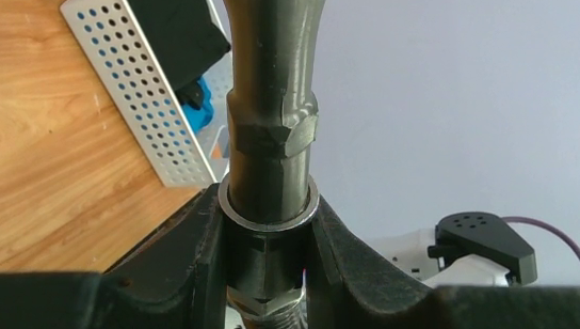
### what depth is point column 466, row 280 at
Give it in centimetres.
It's roughly 40.8 cm from the lens.

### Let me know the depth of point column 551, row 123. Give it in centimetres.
Point column 551, row 123 sits about 74.9 cm away.

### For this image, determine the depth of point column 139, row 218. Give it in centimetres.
Depth: 56.2 cm.

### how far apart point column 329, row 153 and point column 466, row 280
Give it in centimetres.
I'd say 46.5 cm.

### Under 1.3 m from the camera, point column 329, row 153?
Yes.

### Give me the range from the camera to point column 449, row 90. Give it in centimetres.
Point column 449, row 90 sits about 77.0 cm away.

